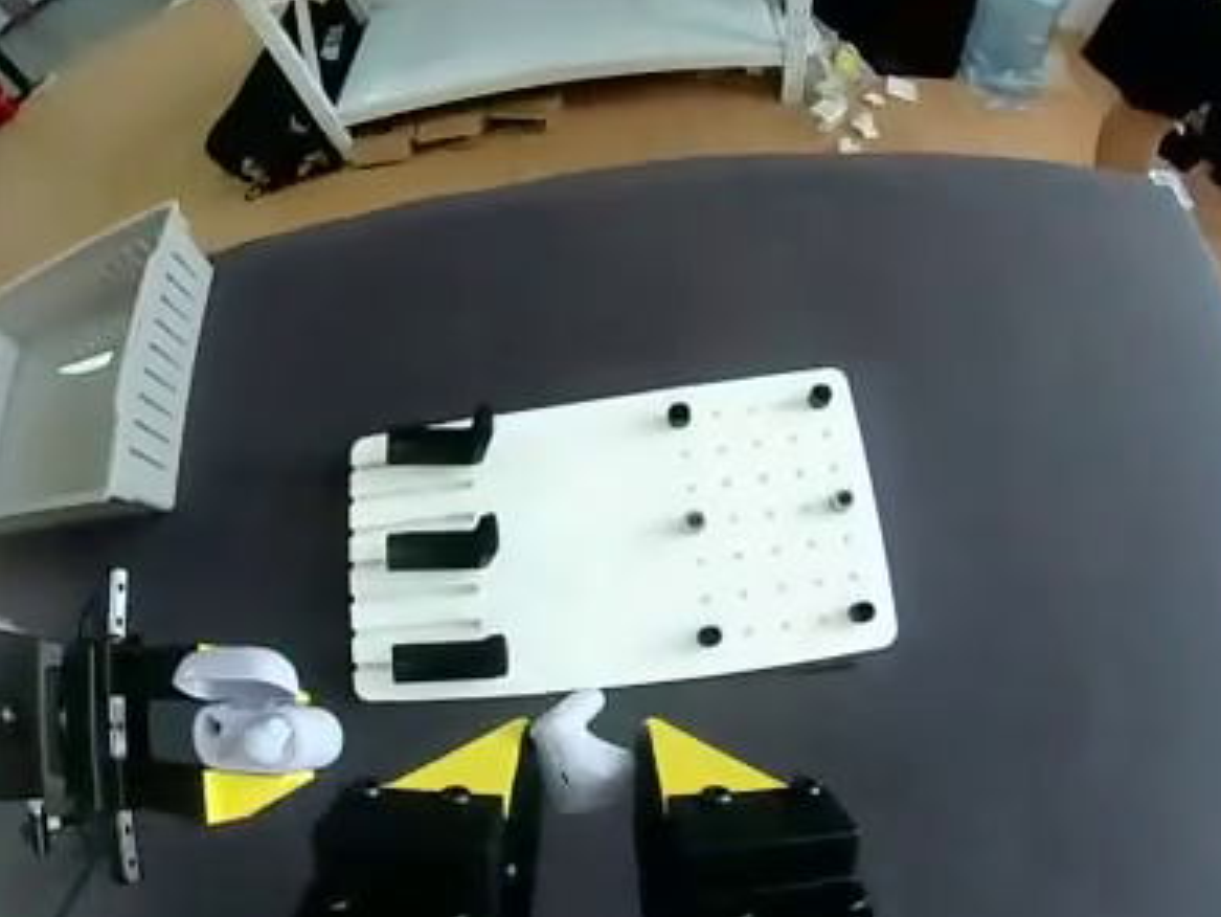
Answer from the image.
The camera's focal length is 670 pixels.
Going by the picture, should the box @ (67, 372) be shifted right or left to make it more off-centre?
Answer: left
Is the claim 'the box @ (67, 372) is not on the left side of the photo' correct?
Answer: no
